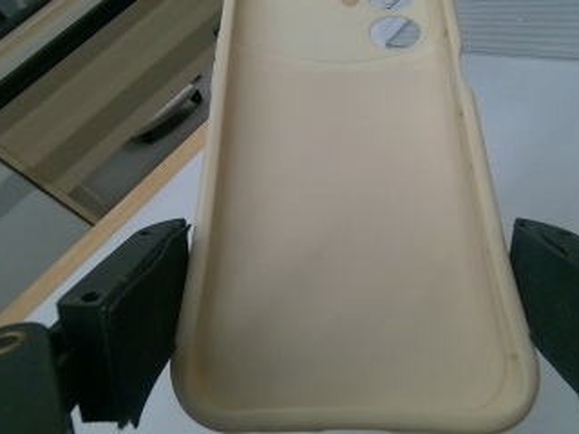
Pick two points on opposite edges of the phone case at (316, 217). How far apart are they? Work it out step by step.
True size ≈ 7.3 cm
Edge pixels: (196, 217), (498, 217)
Size in pixels = 498 - 196 = 302 px
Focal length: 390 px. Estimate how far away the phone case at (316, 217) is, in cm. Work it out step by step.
Distance = focal length · true size / size in pixels = 390 · 7.3 / 302 = 9.4 cm
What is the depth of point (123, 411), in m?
0.07
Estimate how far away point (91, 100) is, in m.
1.29
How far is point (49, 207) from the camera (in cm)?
131.3
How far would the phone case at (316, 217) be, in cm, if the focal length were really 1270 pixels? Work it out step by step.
Distance = focal length · true size / size in pixels = 1270 · 7.3 / 302 = 30.7 cm
